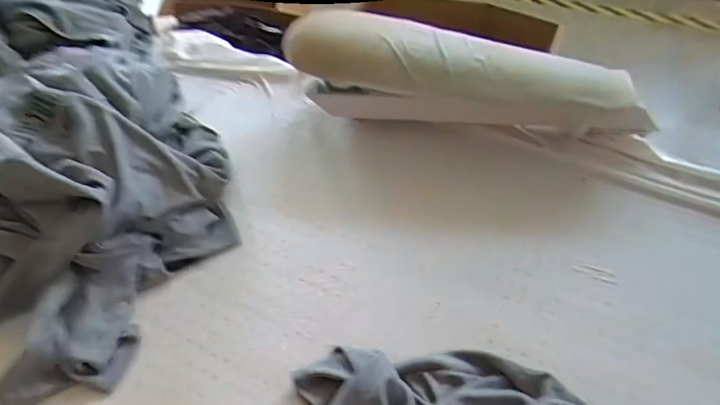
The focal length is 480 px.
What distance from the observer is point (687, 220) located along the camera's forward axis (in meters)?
0.766

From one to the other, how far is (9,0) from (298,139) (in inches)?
29.06

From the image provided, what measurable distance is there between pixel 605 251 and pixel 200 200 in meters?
0.737

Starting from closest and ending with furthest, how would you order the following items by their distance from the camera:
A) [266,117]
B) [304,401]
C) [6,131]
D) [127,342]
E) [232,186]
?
1. [304,401]
2. [127,342]
3. [6,131]
4. [232,186]
5. [266,117]

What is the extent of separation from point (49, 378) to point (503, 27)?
153.4 cm

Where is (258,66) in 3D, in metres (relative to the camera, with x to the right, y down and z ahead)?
(-0.232, -0.312, 1.097)

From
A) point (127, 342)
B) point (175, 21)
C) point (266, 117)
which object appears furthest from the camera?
point (175, 21)

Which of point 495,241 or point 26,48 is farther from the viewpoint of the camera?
point 26,48

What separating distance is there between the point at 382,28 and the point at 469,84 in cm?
18.6

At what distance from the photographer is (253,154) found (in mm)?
941

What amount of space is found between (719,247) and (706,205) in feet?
0.217

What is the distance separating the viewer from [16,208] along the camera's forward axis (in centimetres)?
71.0

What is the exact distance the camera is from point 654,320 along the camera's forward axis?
83.0 centimetres

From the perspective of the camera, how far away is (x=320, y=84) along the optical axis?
932mm

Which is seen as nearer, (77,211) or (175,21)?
(77,211)

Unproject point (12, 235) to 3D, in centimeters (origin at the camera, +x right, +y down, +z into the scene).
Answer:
(-50.9, 4.8, 70.8)

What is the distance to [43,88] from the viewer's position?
2.474 feet

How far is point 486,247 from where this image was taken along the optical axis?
792 mm

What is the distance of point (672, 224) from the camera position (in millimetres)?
789

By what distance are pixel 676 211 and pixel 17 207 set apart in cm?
102.6

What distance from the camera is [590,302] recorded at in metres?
0.682

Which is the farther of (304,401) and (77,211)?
(77,211)

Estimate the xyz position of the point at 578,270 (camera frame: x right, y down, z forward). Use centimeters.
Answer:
(33.1, 10.2, 72.4)
